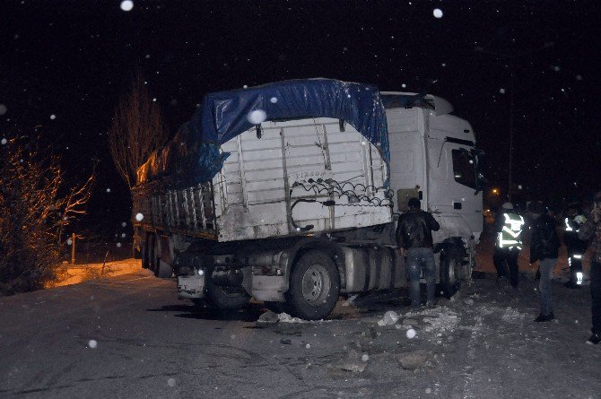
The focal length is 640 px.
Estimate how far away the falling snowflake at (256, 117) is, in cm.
914.1
